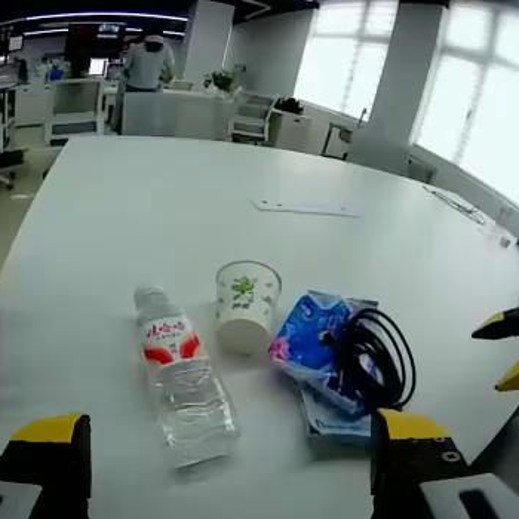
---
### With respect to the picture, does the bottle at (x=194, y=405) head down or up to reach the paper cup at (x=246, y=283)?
Up

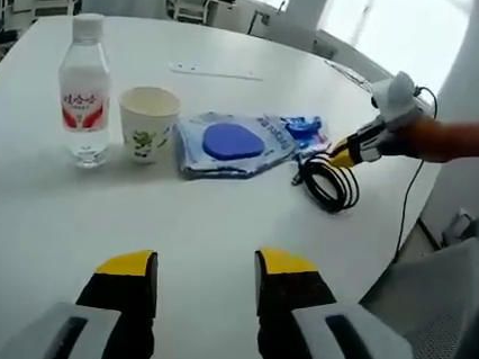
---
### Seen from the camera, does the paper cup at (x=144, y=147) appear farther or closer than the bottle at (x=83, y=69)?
Farther

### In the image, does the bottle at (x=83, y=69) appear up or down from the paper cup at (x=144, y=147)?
Up

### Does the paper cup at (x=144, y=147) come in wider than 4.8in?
No

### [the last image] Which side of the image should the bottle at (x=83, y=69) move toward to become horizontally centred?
Right

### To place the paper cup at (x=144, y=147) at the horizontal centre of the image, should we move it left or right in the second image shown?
Right

